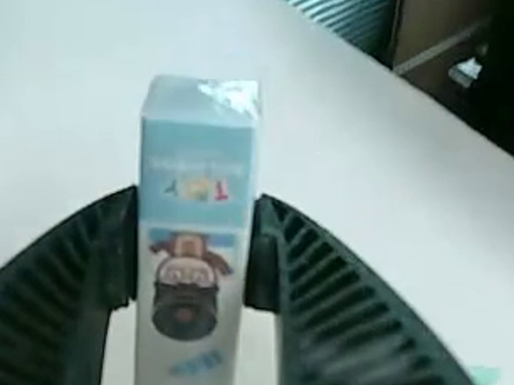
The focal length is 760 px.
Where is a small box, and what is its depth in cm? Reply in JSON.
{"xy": [197, 143], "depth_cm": 11.8}
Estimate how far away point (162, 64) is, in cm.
60.1
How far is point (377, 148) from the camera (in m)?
0.551
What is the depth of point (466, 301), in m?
0.461
